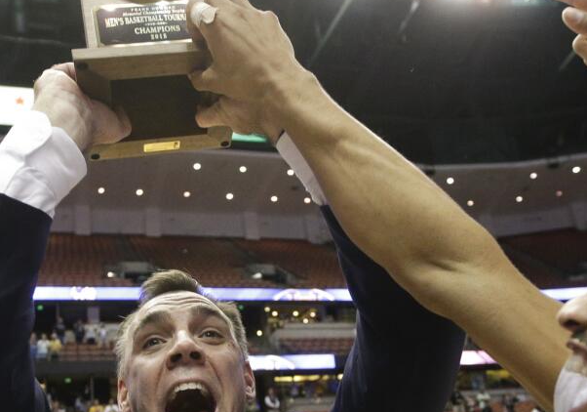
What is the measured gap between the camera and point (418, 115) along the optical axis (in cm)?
2175

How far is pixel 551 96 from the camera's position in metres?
21.0

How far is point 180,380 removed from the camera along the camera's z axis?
55.5 inches

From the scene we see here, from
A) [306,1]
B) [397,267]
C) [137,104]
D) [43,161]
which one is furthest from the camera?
[306,1]

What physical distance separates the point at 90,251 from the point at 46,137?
20712mm

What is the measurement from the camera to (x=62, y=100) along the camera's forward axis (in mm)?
1278

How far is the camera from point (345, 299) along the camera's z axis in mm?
21814

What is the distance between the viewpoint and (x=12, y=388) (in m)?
1.06

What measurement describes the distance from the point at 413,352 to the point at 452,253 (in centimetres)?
39

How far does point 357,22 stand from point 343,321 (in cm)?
1028

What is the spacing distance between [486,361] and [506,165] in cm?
617

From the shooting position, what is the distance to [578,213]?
2423cm

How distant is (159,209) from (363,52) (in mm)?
9306

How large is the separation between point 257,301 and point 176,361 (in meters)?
19.3

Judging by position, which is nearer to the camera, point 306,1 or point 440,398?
point 440,398

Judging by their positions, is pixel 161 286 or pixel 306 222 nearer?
pixel 161 286

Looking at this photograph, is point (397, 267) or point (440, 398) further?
point (440, 398)

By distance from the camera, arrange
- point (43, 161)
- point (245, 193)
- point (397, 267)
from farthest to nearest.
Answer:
point (245, 193) → point (43, 161) → point (397, 267)

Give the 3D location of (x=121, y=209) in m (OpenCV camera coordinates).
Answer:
(-5.27, 0.17, 22.64)

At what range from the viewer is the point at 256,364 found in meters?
19.2

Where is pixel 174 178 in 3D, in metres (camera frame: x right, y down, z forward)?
(-3.32, -0.73, 20.61)

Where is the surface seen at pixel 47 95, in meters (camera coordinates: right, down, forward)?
(-0.42, -0.18, 1.28)

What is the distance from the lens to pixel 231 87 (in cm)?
116
